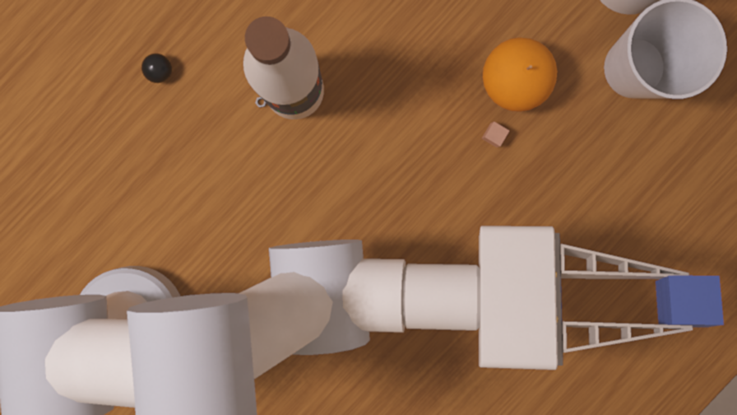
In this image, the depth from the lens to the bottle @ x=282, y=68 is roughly 0.521 meters.
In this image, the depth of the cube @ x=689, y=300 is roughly 0.528 meters.
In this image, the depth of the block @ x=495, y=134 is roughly 0.700 meters.
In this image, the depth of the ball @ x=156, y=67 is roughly 0.680 meters.
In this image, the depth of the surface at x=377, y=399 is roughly 0.719 meters.
